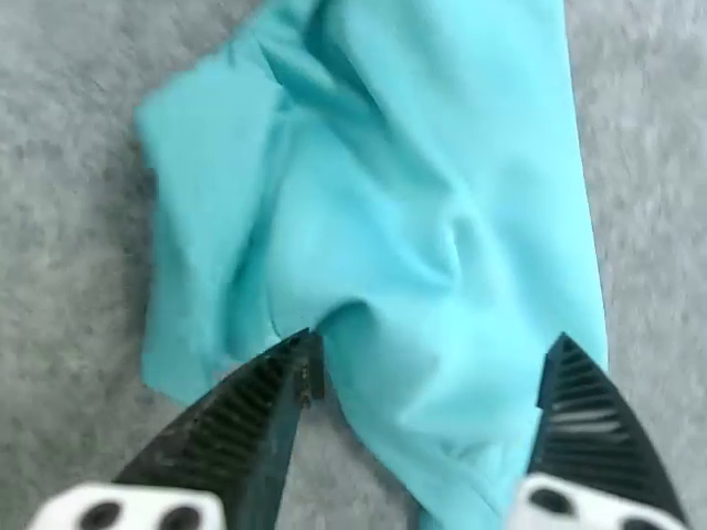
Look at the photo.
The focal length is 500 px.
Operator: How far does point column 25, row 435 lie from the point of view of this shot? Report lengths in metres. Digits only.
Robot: 0.174
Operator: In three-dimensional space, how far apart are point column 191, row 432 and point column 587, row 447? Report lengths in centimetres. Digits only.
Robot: 6.9
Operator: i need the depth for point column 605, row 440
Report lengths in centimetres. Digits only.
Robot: 8.7
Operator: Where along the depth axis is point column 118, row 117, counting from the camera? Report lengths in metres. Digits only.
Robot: 0.158
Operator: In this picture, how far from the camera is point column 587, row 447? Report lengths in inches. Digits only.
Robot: 3.3
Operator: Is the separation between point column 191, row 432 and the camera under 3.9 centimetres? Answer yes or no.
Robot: no
